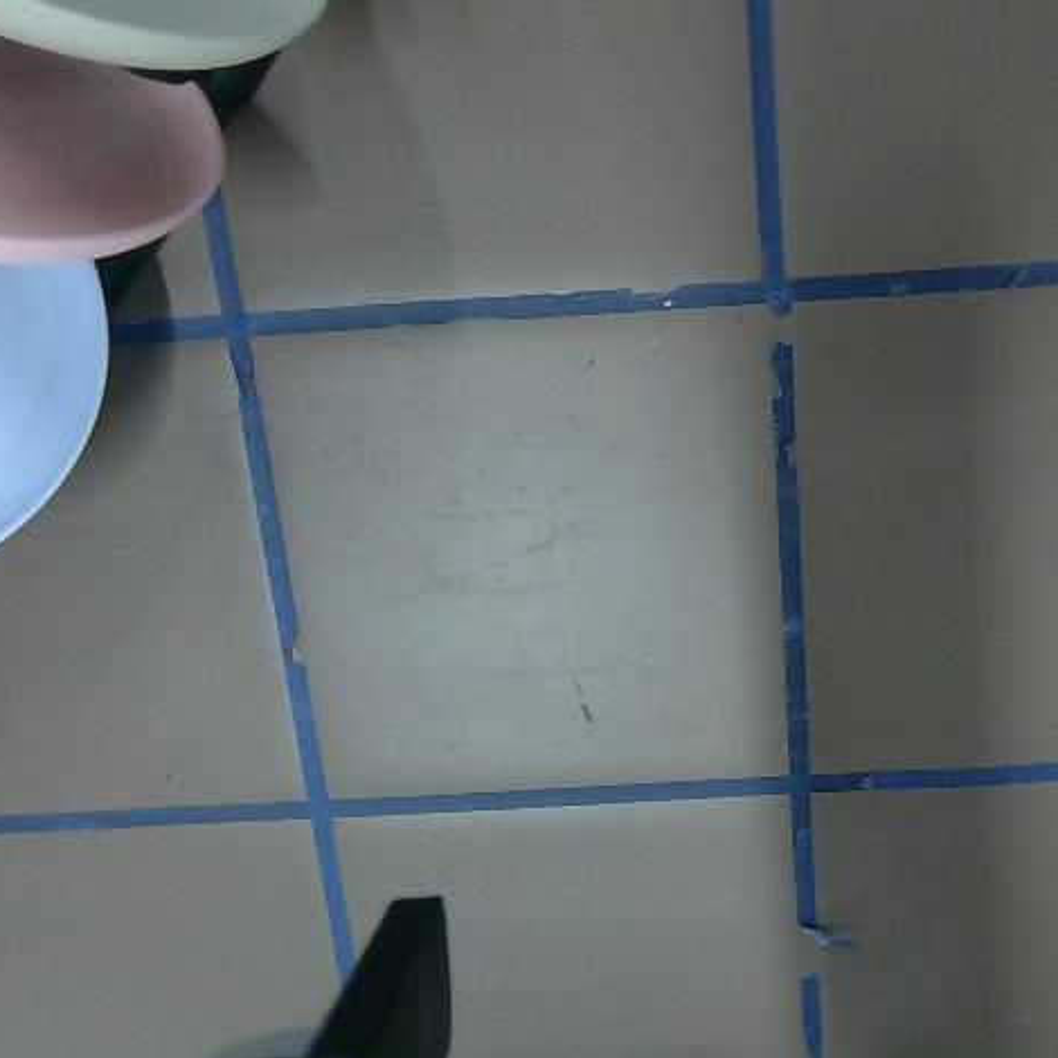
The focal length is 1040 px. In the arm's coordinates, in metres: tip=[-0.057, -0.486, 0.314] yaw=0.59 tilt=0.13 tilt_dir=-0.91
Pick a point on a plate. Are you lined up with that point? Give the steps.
Plate: pixel (28, 325)
Going straight down, the gripper lands at: (700, 497)
Gap right in the image ~ -0.281 m
Gap up in the image ~ 0.086 m
Image right, in the arm's axes = (cos(yaw), sin(yaw)) = (cos(0.59), sin(0.59)) = (0.831, 0.556)
Image up, in the arm's axes = (-sin(yaw), cos(yaw)) = (-0.556, 0.831)
Move = gap right * image right + gap up * image up = -0.281 * (0.831, 0.556) + 0.086 * (-0.556, 0.831) = (-0.281, -0.085) m
Goal = tip + move = (-0.057, -0.486) + (-0.281, -0.085) = (-0.338, -0.571) m
Length of the move = sqrt((-0.281)**2 + (-0.085)**2) = 0.294 m
Lined up (within 0.02 m)? 0.294 >= 0.02, so no
